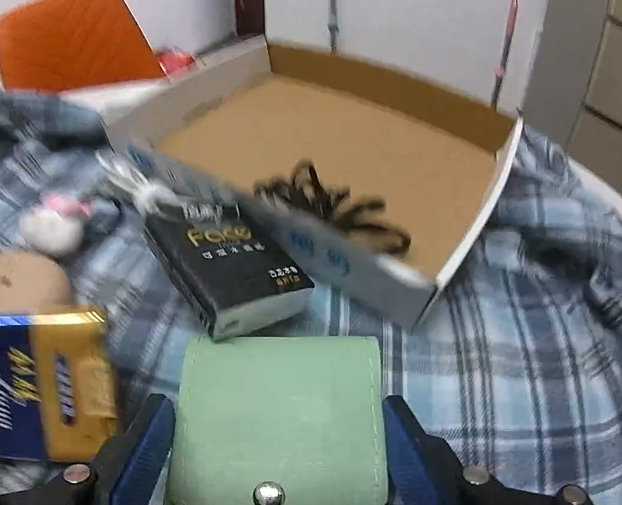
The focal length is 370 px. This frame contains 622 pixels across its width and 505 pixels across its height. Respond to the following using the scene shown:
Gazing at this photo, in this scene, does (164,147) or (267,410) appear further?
(164,147)

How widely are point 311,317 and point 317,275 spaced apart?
0.078 feet

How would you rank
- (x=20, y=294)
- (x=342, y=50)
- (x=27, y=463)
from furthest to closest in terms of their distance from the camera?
(x=342, y=50), (x=20, y=294), (x=27, y=463)

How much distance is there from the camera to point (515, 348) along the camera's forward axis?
16.0 cm

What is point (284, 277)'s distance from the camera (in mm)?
144

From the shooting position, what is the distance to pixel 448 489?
6.6 cm

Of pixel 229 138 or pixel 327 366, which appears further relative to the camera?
pixel 229 138

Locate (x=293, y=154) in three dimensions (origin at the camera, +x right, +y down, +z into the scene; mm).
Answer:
(-11, -69, 251)

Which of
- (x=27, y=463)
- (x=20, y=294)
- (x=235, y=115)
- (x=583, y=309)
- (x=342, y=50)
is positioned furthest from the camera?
(x=342, y=50)

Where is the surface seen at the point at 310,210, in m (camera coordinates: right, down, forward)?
(0.000, -0.022, 0.193)

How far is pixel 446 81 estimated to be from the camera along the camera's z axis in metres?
1.167

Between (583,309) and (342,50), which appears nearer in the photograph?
(583,309)

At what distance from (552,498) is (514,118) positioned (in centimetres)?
24.9

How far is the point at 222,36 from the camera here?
3335 millimetres

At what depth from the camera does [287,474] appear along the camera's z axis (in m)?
0.094

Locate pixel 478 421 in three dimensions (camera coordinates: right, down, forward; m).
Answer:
(0.072, 0.067, 0.132)

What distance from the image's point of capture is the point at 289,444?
10.1cm

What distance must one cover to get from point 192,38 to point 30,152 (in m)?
3.306

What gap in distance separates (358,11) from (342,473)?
1.344 metres

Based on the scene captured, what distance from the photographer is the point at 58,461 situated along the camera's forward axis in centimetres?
10.3

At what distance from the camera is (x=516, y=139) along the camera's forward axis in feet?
0.692

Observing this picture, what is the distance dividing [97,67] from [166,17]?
7.543ft

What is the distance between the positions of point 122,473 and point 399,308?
0.125m
